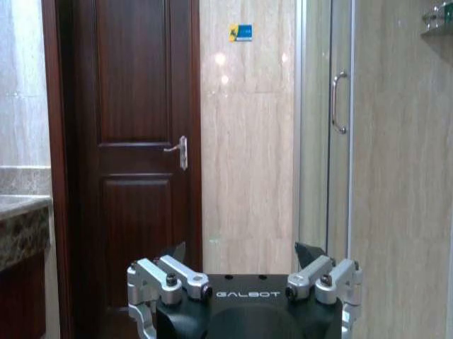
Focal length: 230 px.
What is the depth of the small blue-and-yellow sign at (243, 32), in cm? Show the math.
True span ≈ 12.4 cm
Endpoints: (229, 32), (252, 32)
Span in the image = 252 − 229 = 23 px
Distance from the camera = focal length × true span / span in the image = 230 × 12.4 / 23 = 124.0 cm
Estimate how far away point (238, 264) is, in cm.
129.9
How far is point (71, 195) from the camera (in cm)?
130.7
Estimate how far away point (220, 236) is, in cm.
129.2
